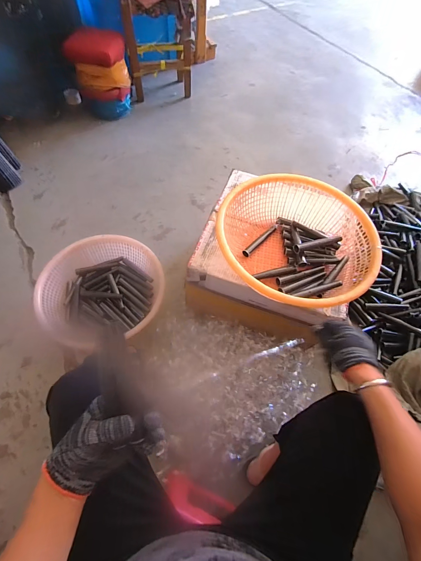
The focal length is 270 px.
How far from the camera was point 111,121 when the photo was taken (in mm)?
1488

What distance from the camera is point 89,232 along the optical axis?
1128 millimetres

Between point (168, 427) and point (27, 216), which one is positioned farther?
point (27, 216)

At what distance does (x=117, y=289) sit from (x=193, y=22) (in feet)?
5.82

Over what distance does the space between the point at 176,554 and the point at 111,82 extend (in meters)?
1.68

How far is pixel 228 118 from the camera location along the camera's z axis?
1.57m

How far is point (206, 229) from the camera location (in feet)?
2.64

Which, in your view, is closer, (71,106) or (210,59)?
(71,106)

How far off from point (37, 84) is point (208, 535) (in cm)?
199.7

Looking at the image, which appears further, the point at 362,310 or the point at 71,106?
the point at 71,106

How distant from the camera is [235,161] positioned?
4.567 ft

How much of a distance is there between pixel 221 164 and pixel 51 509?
54.95 inches

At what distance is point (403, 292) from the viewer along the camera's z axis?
1.01 metres

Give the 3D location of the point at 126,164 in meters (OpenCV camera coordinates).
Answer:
(-0.420, -0.578, 1.334)

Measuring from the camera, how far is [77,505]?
31.9cm

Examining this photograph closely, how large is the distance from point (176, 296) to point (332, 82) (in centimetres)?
185.8

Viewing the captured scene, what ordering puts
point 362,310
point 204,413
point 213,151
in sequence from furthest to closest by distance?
point 213,151 > point 362,310 > point 204,413

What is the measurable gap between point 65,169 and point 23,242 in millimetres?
427

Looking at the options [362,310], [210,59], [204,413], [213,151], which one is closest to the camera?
[204,413]

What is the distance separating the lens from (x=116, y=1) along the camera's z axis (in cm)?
138.0

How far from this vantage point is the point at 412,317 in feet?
3.05

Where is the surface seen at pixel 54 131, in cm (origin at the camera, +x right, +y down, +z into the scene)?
(-80.6, -77.1, 138.4)

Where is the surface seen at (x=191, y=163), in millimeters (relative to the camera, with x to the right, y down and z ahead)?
(-97, -599, 1373)
